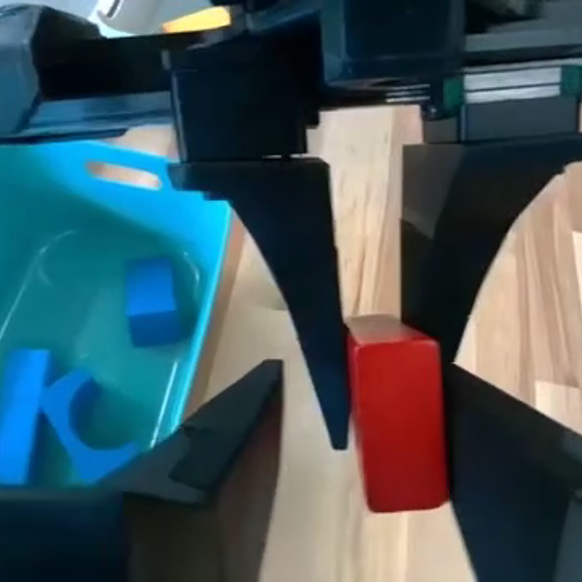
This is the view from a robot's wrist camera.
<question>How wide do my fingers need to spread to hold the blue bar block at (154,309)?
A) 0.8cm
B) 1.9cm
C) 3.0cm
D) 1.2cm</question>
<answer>C</answer>
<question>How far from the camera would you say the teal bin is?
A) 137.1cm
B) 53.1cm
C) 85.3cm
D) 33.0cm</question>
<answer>D</answer>
